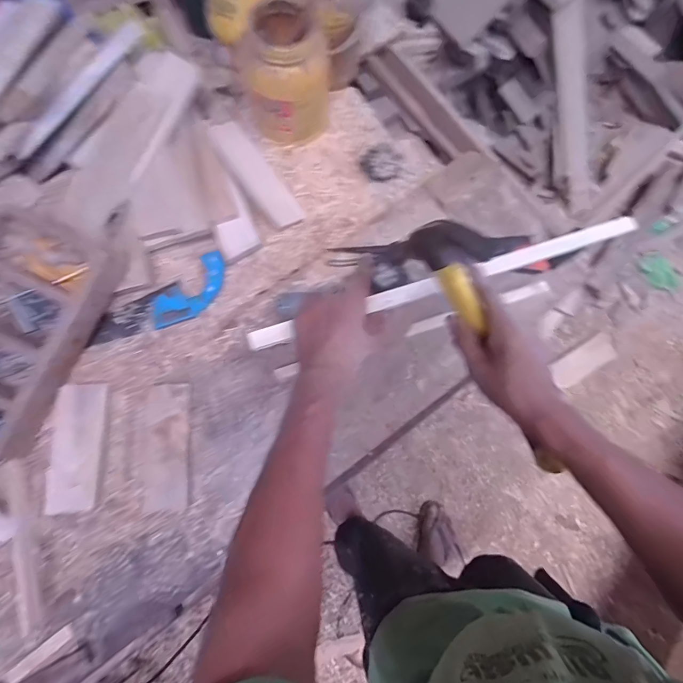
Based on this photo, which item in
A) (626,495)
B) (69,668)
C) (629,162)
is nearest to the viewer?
(626,495)

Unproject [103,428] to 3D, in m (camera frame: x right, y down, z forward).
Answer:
(-0.408, 0.150, 0.656)

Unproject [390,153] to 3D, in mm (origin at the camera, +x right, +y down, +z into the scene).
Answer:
(108, -415, 844)

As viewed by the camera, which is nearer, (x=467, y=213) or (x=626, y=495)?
(x=626, y=495)

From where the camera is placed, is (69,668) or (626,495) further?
(69,668)

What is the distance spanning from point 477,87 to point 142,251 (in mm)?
1357

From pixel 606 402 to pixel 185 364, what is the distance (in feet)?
4.962

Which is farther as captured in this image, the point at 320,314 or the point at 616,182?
the point at 616,182

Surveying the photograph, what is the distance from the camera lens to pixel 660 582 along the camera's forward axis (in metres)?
0.327

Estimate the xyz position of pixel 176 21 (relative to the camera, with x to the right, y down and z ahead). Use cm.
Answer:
(-34.8, -67.4, 80.4)

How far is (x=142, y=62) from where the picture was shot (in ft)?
2.166

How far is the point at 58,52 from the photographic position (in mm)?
612

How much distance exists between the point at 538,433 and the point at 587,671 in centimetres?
19.0

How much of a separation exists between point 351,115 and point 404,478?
3.787 ft

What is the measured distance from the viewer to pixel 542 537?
1338 mm

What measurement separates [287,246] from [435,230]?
0.437m

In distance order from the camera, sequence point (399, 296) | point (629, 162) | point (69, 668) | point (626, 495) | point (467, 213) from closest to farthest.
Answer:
point (626, 495)
point (399, 296)
point (69, 668)
point (467, 213)
point (629, 162)

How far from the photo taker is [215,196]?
726 millimetres

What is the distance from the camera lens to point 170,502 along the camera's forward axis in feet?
2.053

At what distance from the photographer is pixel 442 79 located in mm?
1219

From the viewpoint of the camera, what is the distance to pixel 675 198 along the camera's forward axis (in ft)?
4.974

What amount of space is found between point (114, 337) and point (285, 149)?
1.605ft

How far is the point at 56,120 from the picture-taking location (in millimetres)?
632
